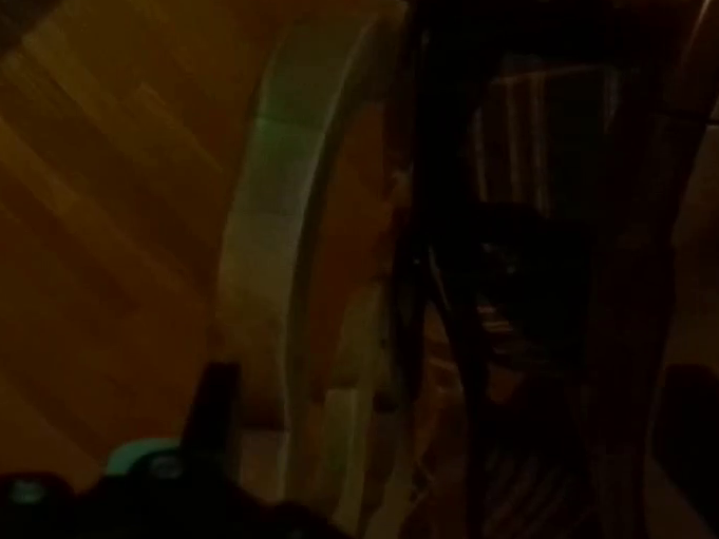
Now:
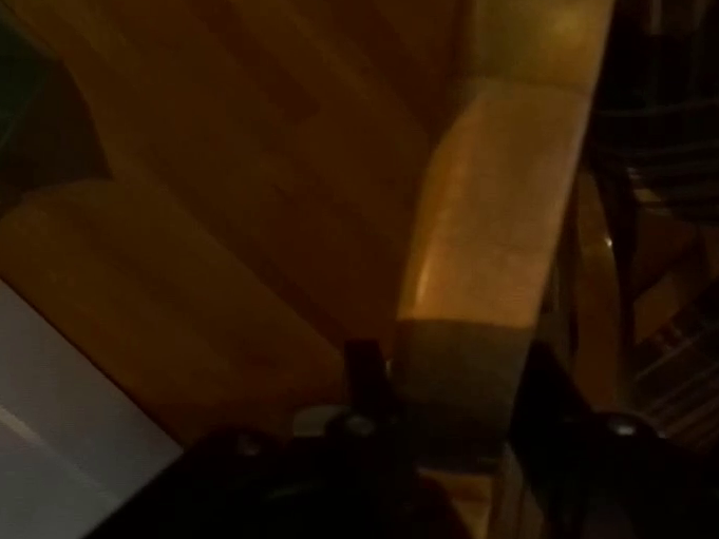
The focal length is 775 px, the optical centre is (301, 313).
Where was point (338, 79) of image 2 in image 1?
[155, 279]
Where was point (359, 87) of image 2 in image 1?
[174, 285]
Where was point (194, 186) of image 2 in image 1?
[32, 377]
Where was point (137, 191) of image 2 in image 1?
out of view
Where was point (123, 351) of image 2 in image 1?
out of view
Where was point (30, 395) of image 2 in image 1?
out of view
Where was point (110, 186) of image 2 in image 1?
out of view
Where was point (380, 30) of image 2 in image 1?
[186, 238]
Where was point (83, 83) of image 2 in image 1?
out of view
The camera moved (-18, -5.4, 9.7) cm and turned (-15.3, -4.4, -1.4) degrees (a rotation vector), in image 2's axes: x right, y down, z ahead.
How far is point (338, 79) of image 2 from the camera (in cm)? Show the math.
Match in image 1: (155, 279)
Lens distortion: small
Without the rotation = (155, 279) rotated by (15.3, 4.4, 1.4) degrees = (214, 63)
Disparity in x = 214 - 338 = -124 px
Pixels from centre = 214 - 301 = -87 px
Depth = (focal length · move right - pixels from centre · move ahead) / disparity = (775 · (-18) - (-87) · 9.7) / (-124) = (-13950 - (-843.9)) / (-124) = -13106.1 / (-124) = 105.7 cm
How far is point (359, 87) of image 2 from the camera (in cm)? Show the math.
Match in image 1: (174, 285)
Lens distortion: small
Without the rotation = (174, 285) rotated by (15.3, 4.4, 1.4) degrees = (234, 69)
Disparity in x = 234 - 359 = -125 px
Pixels from centre = 234 - 301 = -67 px
Depth = (focal length · move right - pixels from centre · move ahead) / disparity = (775 · (-18) - (-67) · 9.7) / (-125) = (-13950 - (-649.9)) / (-125) = -13300.1 / (-125) = 106.4 cm
